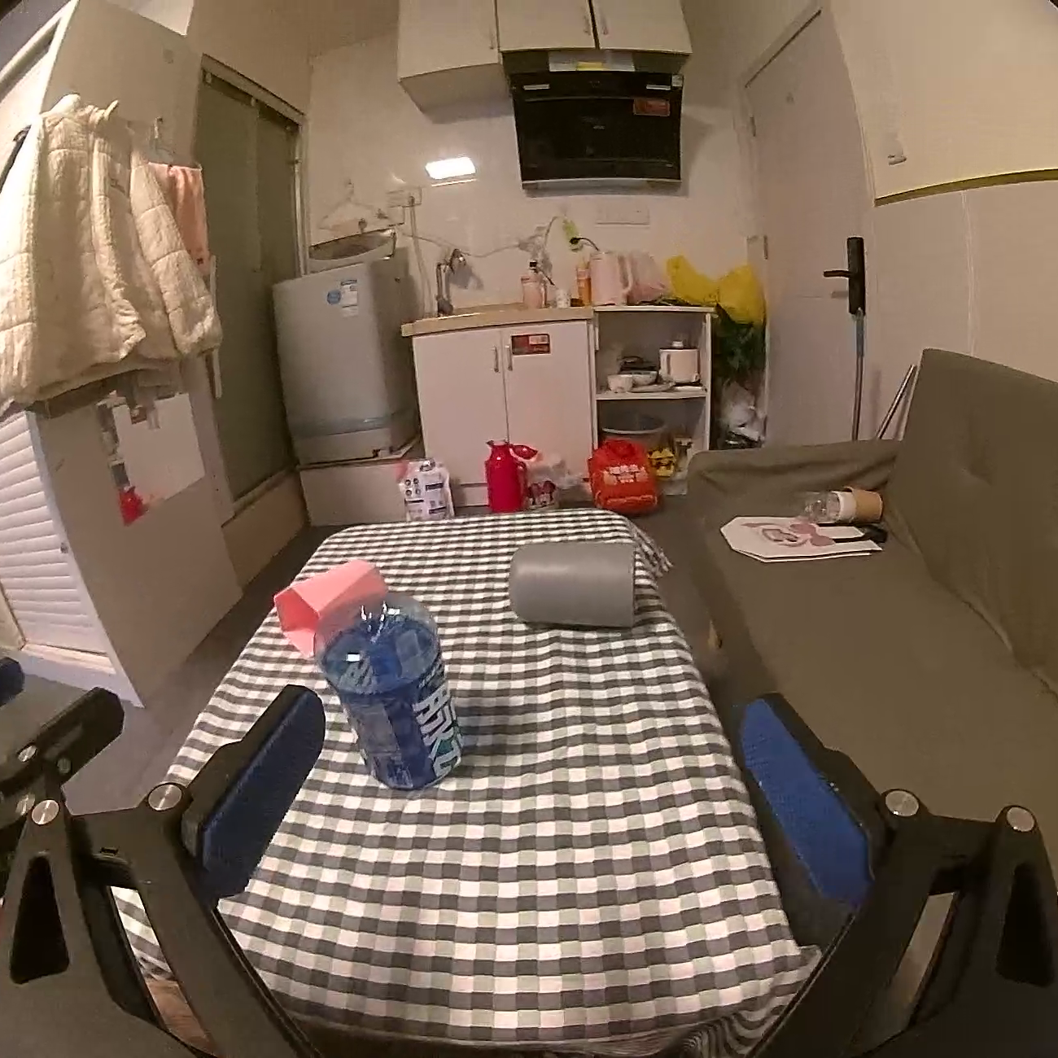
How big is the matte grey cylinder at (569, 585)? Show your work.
Actual size ≈ 10.1 cm
Endpoints: (509, 585), (633, 585)
Apparent size = 633 − 509 = 124 px
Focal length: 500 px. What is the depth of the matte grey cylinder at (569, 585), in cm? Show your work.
Depth = focal length × actual size / apparent size = 500 × 10.1 / 124 = 40.7 cm
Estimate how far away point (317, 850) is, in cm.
23.2
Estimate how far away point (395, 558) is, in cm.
57.1
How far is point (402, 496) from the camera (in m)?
1.991
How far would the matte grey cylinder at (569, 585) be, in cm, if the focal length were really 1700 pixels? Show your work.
Depth = focal length × actual size / apparent size = 1700 × 10.1 / 124 = 138.5 cm
